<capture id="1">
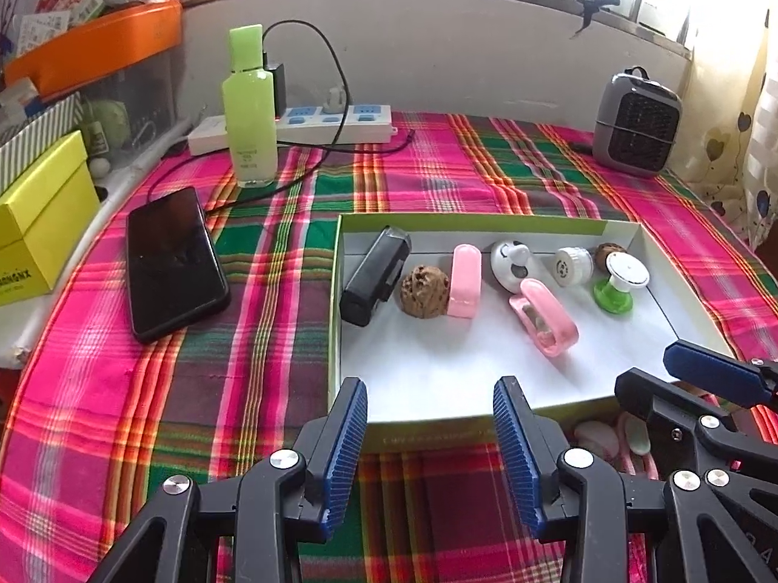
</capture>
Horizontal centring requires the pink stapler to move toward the left.
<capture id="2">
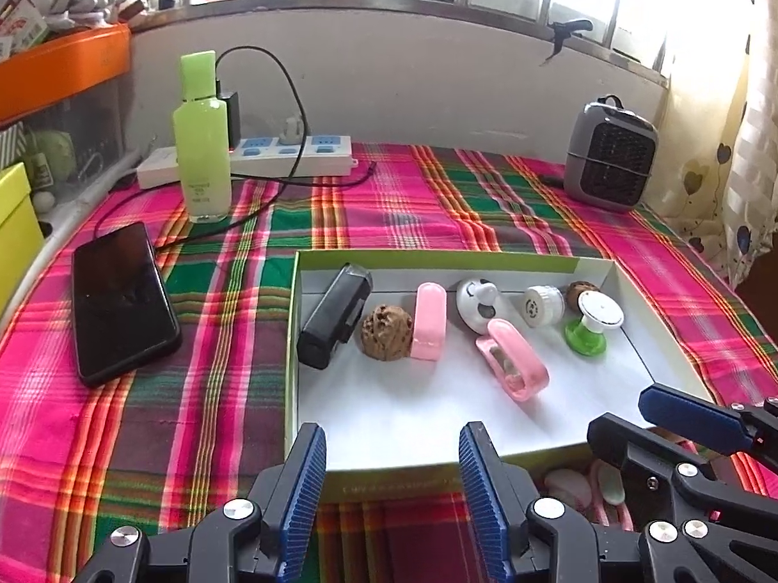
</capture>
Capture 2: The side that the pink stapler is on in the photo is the right.
